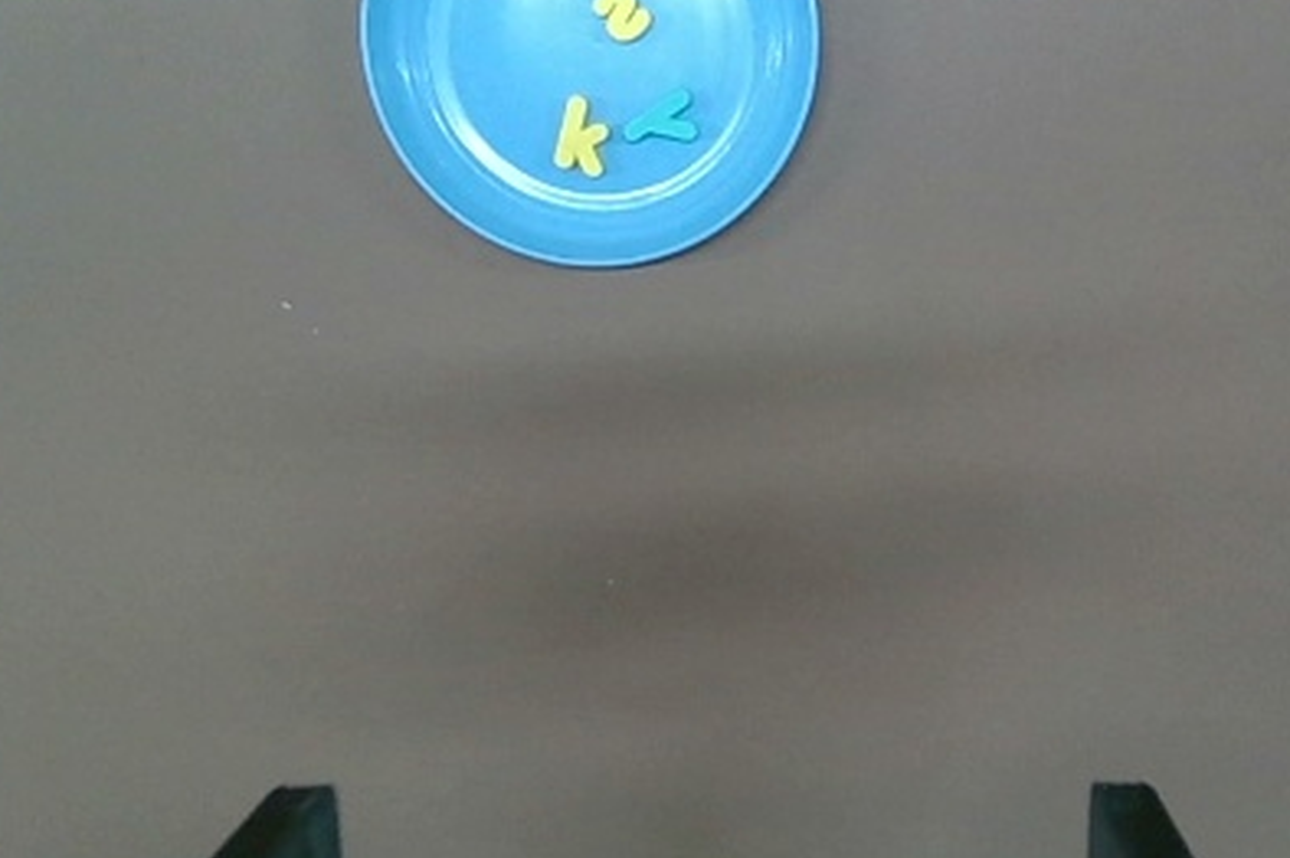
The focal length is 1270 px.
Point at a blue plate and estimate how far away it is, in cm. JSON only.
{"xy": [587, 8], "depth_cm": 56.3}
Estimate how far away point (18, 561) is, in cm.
60.6
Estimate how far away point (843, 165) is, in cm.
58.8
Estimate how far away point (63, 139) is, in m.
0.569
